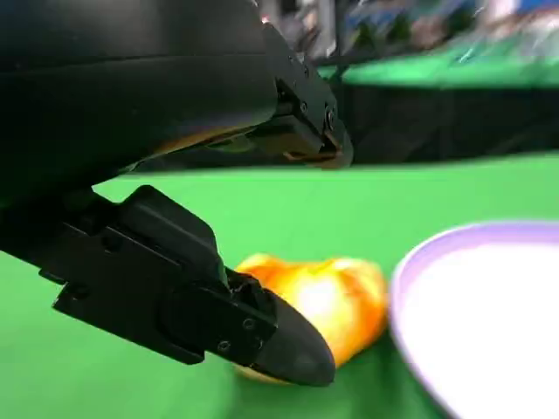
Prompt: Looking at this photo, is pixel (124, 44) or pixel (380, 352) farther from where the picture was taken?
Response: pixel (380, 352)

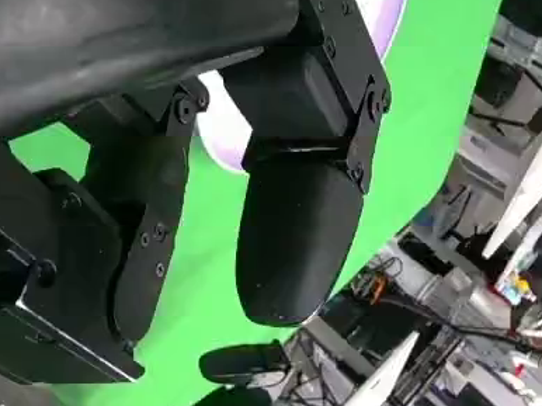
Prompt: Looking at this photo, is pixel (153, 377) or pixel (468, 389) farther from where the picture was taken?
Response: pixel (468, 389)

